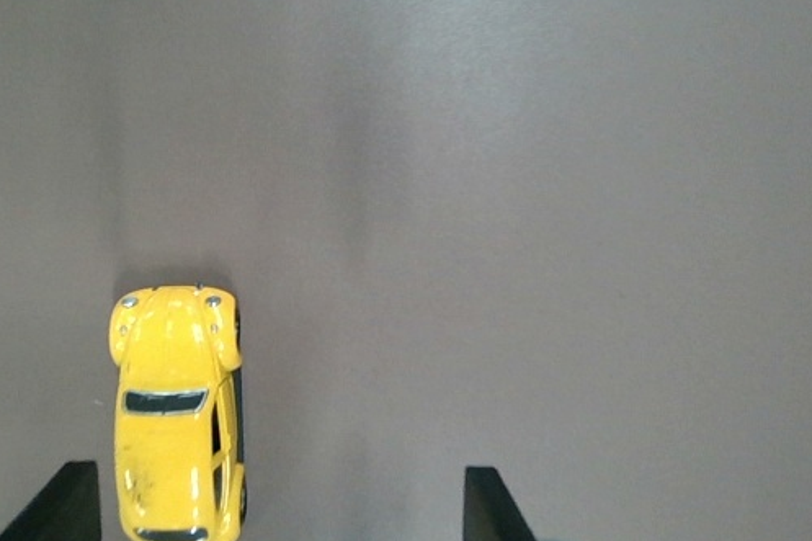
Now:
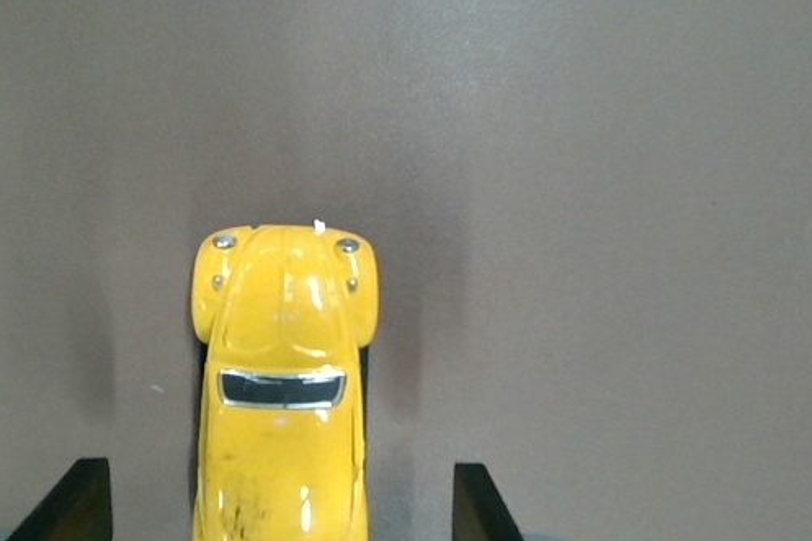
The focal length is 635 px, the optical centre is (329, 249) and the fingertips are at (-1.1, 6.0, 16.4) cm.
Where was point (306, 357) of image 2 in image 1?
[181, 379]
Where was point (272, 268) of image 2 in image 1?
[159, 320]
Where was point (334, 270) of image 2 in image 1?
[202, 319]
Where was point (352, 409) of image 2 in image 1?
[213, 413]
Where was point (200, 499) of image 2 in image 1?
[116, 477]
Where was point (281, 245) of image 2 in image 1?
[166, 304]
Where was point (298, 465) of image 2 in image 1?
[171, 451]
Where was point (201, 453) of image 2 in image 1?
[115, 446]
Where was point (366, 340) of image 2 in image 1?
[234, 364]
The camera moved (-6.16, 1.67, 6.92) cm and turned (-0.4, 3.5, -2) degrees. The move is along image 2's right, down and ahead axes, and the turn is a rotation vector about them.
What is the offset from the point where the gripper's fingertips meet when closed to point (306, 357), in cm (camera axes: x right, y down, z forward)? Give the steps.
In image 1: (181, 379)
Lens distortion: small
Corrected for the turn = (181, 379) rotated by (0.4, -3.5, 2) degrees = (135, 370)
Parallax in x = 135 − 306 = -171 px
Pixels from centre = 135 − 329 = -194 px
Depth = (focal length × move right − pixels from centre × move ahead) ÷ parallax = (635 × (-6.16) − (-194) × 6.92) ÷ (-171) = (-3911.6 − (-1342.48)) ÷ (-171) = -2569.12 ÷ (-171) = 15.0 cm
Right of the camera = (x − centre x) × depth ÷ focal length = (306 − 329) × 15.0 ÷ 635 = -0.5 cm
Down from the camera = (y − centre y) × depth ÷ focal length = (357 − 249) × 15.0 ÷ 635 = 2.6 cm
From the fingertips = (right, down, depth) − fingertips = (-0.5, 2.6, 15.0) − (-1.1, 6.0, 16.4) = (0.6, -3.4, -1.4) cm
Would the fingertips close on that exact spot? no
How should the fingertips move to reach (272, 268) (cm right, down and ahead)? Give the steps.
In image 1: (159, 320)
Lens distortion: small
Corrected for the turn = (159, 320) rotated by (0.4, -3.5, 2) degrees = (114, 310)
Parallax in x = 114 − 272 = -158 px
Pixels from centre = 114 − 329 = -215 px
Depth = (focal length × move right − pixels from centre × move ahead) ÷ parallax = (635 × (-6.16) − (-215) × 6.92) ÷ (-158) = (-3911.6 − (-1487.8)) ÷ (-158) = -2423.8 ÷ (-158) = 15.3 cm
Right of the camera = (x − centre x) × depth ÷ focal length = (272 − 329) × 15.3 ÷ 635 = -1.4 cm
Down from the camera = (y − centre y) × depth ÷ focal length = (268 − 249) × 15.3 ÷ 635 = 0.5 cm
From the fingertips = (right, down, depth) − fingertips = (-1.4, 0.5, 15.3) − (-1.1, 6.0, 16.4) = (-0.3, -5.5, -1.1) cm
Would the fingertips close on that exact spot? no
